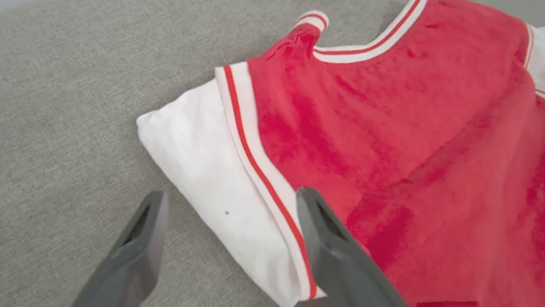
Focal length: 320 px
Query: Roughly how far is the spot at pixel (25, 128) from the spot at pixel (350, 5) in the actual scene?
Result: 0.279 m
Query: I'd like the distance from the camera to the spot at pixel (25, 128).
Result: 0.188 m
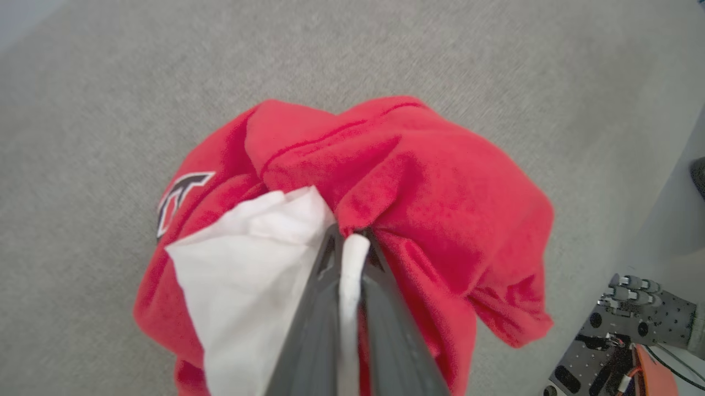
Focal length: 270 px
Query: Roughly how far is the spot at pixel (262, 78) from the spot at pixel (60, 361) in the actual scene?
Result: 0.216 m
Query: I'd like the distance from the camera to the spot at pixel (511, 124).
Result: 0.209 m
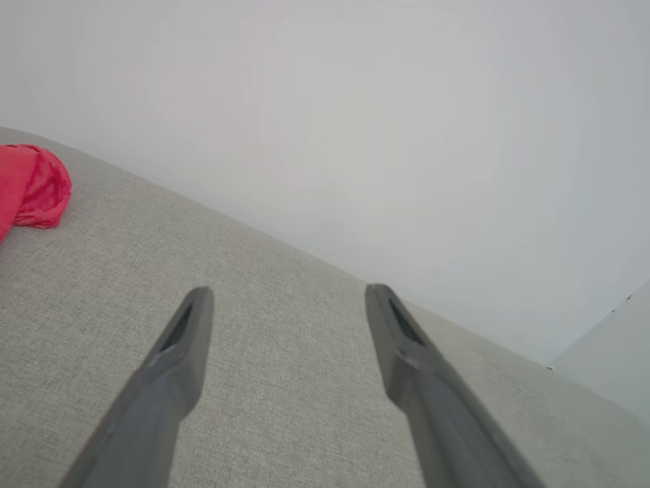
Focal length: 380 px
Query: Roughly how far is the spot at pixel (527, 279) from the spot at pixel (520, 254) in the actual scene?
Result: 0.057 m
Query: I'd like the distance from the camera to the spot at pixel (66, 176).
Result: 0.334 m
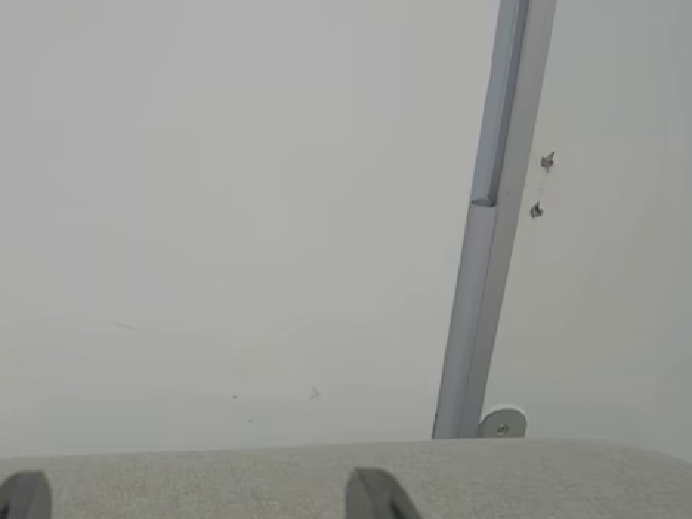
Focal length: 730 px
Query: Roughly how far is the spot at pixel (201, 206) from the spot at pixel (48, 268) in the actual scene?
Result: 0.121 m
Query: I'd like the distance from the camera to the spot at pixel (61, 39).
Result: 0.482 m
